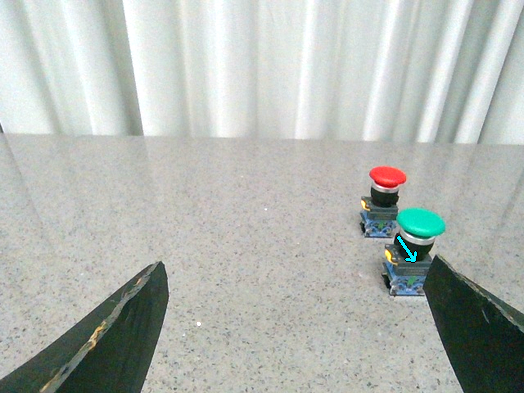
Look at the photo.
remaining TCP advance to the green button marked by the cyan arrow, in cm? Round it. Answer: 14 cm
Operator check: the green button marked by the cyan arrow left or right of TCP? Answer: Right
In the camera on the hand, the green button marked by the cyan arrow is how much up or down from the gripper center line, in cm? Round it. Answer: 12 cm down
